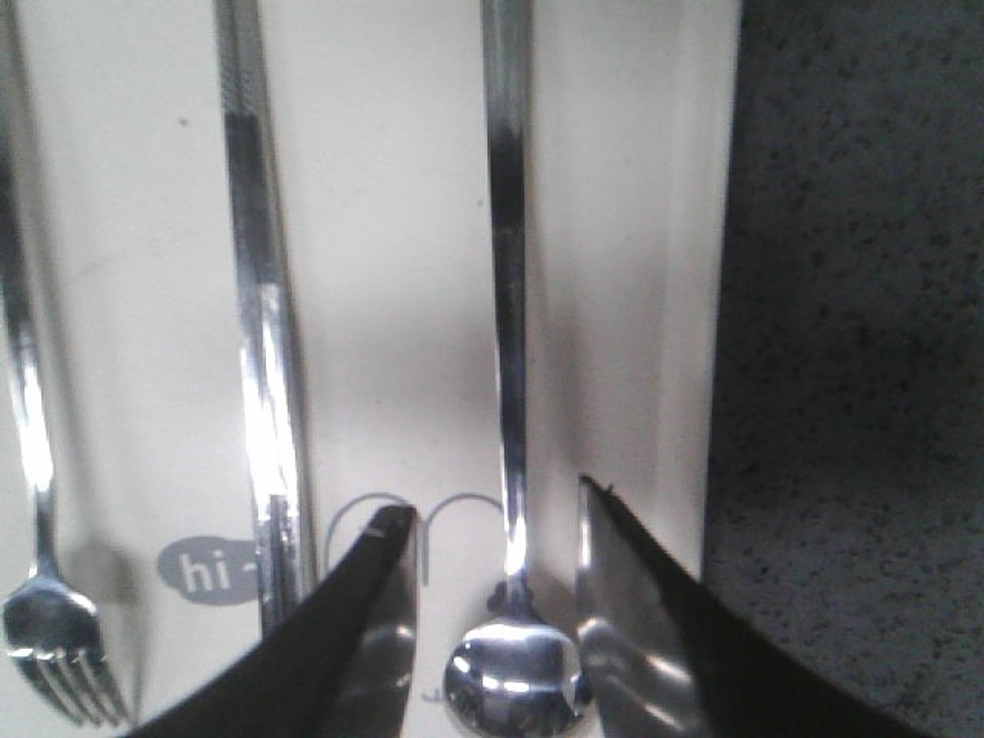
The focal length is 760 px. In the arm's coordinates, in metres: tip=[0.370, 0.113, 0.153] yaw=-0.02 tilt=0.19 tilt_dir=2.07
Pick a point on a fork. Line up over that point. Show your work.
Fork: pixel (49, 618)
Going straight down, the gripper lands at: (527, 444)
Error right in the image ≈ -0.109 m
Error up in the image ≈ -0.036 m
Image right, in the arm's axes = (cos(yaw), sin(yaw)) = (cos(-0.02), sin(-0.02)) = (1.000, -0.020)
Image up, in the arm's axes = (-sin(yaw), cos(yaw)) = (0.020, 1.000)
Move = error right × image right + error up × image up = -0.109 × (1.000, -0.020) + (-0.036) × (0.020, 1.000) = (-0.110, -0.034) m
New position = tip + move = (0.370, 0.113) + (-0.110, -0.034) = (0.260, 0.079) m
Length of the move = √((-0.110)² + (-0.034)²) = 0.115 m
Lined up to begin with (within 0.02 m)? 0.115 ≥ 0.02, so no
